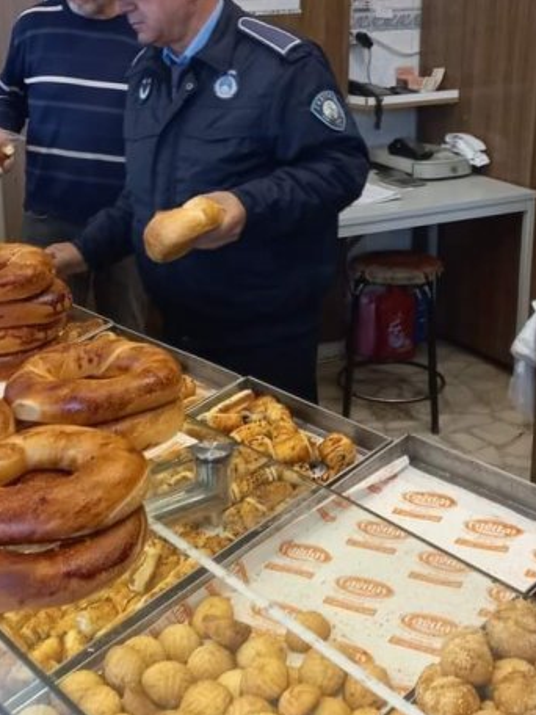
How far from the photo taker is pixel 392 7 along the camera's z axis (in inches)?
189

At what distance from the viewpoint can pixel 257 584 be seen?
4.18ft

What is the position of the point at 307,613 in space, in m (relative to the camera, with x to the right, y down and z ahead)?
(0.05, 0.29, 1.22)

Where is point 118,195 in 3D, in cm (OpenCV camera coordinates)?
(-46, -50, 321)

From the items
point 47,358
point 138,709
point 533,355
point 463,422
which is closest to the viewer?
point 138,709

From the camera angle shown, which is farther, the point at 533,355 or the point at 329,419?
the point at 533,355

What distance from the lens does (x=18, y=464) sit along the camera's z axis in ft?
3.38

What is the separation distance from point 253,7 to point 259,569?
2.99 metres

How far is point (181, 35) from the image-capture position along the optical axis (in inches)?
92.6

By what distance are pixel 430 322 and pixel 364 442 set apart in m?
2.58

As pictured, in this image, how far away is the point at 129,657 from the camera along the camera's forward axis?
3.85 feet

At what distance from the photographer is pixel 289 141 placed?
2366 millimetres

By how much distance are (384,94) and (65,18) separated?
186 cm

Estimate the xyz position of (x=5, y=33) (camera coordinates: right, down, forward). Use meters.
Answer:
(-1.00, -1.23, 3.95)

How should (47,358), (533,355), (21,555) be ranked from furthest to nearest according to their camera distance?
(533,355) → (47,358) → (21,555)

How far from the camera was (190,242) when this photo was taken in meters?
1.81

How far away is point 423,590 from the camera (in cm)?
127

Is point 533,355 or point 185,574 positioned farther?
point 533,355

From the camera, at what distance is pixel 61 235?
3286 mm

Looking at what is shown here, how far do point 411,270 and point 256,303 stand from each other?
1.84m

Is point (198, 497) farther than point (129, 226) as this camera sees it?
No

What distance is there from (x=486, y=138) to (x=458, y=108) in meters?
0.23

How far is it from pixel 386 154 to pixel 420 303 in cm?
70
